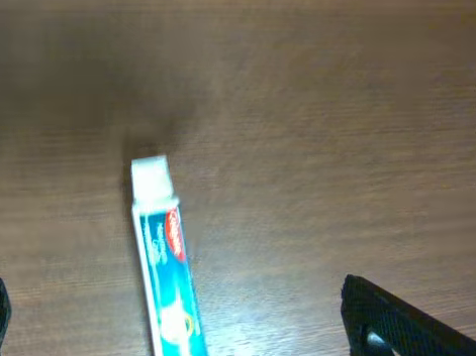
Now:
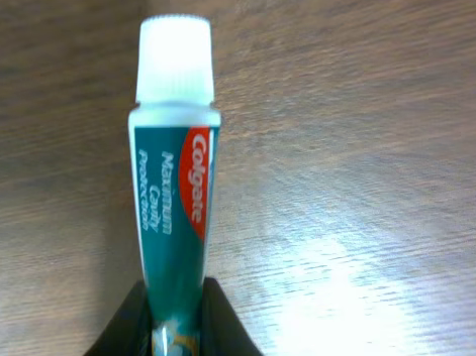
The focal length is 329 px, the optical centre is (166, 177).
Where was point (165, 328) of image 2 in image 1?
moved
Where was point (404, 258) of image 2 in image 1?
[280, 342]
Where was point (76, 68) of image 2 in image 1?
[87, 194]
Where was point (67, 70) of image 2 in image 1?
[81, 195]
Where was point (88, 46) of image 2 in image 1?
[98, 183]
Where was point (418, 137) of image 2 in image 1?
[287, 264]
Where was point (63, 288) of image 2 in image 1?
out of view
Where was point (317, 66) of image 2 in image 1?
[234, 215]
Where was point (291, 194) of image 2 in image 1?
[214, 292]
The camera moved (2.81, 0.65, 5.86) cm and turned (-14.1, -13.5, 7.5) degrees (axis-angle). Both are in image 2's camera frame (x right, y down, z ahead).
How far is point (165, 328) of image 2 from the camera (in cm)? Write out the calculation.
Same point in image 1: it moved, so can't triangulate
Depth ≈ 7.6 cm
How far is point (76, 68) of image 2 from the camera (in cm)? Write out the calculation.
Same point in image 1: (87, 194)
Lens distortion: small
Corrected for the turn = (87, 194) rotated by (14.1, 13.5, -7.5) degrees = (163, 118)
Shift in x = 163 - 76 = 87 px
Pixels from centre = 163 - 166 = -3 px
Depth = (focal length × move right - pixels from centre × move ahead) / shift = (329 × 2.81 - (-3) × 5.86) / 87 = (924.49 - (-17.58)) / 87 = 942.07 / 87 = 10.8 cm
